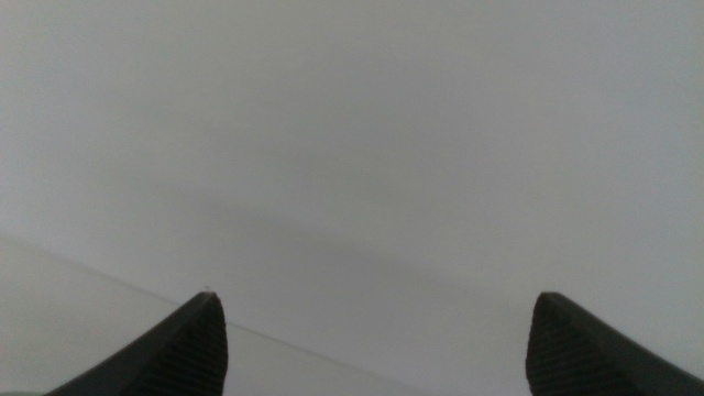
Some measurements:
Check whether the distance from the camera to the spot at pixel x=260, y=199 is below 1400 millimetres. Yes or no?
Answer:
Yes
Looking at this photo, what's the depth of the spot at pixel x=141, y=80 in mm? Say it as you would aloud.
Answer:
Five hundred seventy-five millimetres
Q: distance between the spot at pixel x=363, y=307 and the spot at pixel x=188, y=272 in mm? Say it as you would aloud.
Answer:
Two hundred thirty-four millimetres
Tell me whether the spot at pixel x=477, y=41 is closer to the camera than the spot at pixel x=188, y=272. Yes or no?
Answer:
Yes
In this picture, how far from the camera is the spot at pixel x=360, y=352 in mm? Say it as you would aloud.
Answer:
Six hundred twenty millimetres
